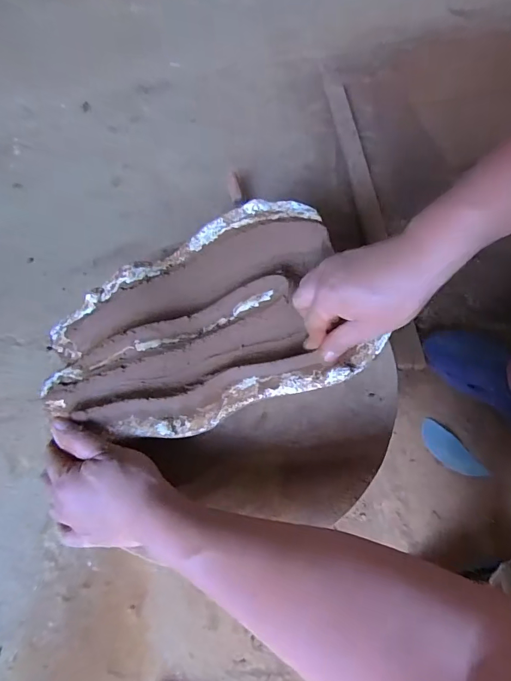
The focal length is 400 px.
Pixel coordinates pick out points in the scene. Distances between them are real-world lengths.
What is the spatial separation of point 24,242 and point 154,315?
0.681m

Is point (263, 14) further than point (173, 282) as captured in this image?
Yes

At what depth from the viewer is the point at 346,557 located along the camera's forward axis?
260 millimetres

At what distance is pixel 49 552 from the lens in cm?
63.5

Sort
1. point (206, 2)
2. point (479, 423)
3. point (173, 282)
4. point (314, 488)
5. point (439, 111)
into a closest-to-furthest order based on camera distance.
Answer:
point (314, 488)
point (173, 282)
point (479, 423)
point (439, 111)
point (206, 2)

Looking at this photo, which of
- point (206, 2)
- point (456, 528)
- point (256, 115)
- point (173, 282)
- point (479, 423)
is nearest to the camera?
point (173, 282)

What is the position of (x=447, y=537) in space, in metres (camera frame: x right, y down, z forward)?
(0.290, 0.298, 0.608)

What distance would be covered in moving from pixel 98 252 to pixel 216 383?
0.650 m

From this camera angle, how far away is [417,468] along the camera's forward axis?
67.2 cm

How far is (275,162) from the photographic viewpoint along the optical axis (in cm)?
100.7

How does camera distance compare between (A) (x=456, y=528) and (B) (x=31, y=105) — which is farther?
(B) (x=31, y=105)

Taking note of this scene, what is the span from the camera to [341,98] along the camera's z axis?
1043mm

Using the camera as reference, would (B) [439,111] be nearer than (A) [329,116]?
Yes

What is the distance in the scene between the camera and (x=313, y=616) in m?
0.240

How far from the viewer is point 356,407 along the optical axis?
1.425 ft

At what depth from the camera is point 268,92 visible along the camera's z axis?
1.147 m

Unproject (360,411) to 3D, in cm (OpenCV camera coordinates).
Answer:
(11.2, 7.6, 43.1)

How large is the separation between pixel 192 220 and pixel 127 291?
0.565 metres

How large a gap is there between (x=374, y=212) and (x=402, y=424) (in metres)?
0.468

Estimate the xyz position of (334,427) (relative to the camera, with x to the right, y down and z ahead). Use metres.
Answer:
(0.083, 0.092, 0.425)

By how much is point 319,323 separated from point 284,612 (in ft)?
0.733

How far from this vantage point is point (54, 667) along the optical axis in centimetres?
57.1

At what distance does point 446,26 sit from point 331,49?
32.1cm
